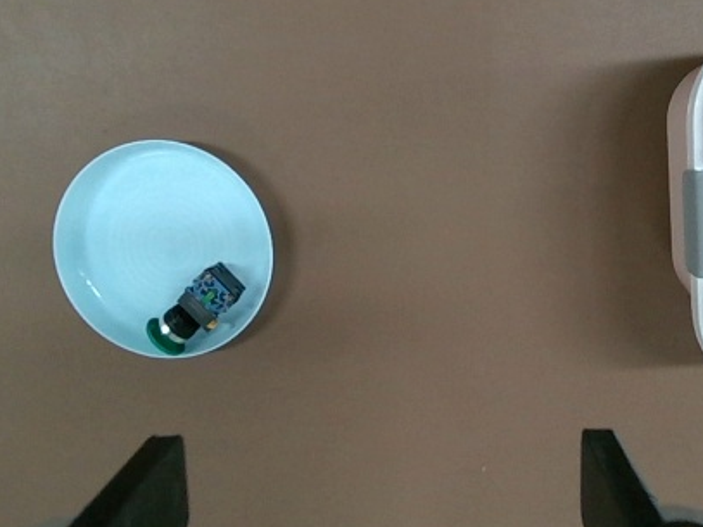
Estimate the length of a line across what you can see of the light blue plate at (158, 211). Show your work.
Real size ≈ 18.2 cm
Edges: (54, 248), (272, 248)
Size in the image = 272 - 54 = 218 px
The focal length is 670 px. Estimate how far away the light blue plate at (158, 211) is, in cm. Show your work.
Depth = focal length × real size / size in the image = 670 × 18.2 / 218 = 55.9 cm
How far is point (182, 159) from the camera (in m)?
0.56
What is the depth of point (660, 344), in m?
0.56
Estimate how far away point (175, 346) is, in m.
0.56
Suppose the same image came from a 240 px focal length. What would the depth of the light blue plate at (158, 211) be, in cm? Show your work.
Depth = focal length × real size / size in the image = 240 × 18.2 / 218 = 20.0 cm
